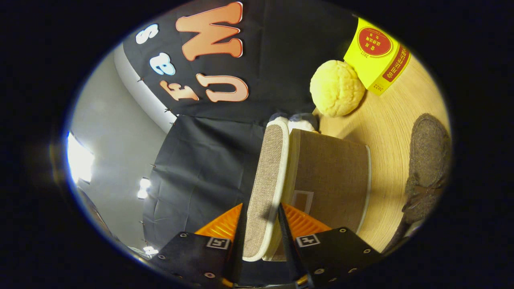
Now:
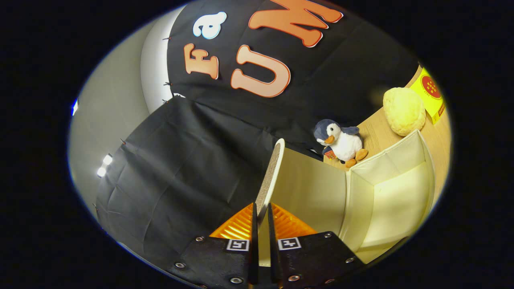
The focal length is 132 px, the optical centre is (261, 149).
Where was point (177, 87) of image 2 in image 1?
[176, 110]
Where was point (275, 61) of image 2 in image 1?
[226, 77]
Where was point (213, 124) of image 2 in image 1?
[214, 131]
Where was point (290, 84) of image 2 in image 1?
[250, 87]
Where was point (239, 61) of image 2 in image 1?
[203, 85]
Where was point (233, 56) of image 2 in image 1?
[197, 82]
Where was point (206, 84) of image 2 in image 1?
[194, 103]
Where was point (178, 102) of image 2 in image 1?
[182, 121]
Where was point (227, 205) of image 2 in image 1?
[238, 191]
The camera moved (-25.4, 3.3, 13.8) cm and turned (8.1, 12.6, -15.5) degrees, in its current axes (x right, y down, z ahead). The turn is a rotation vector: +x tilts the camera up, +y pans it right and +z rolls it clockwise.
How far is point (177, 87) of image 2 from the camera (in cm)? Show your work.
Match in image 1: (176, 110)
Lens distortion: too large to triangulate
Estimated depth: about 84.7 cm
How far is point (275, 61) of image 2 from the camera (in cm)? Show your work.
Match in image 1: (226, 77)
Lens distortion: too large to triangulate
Estimated depth: about 44.1 cm
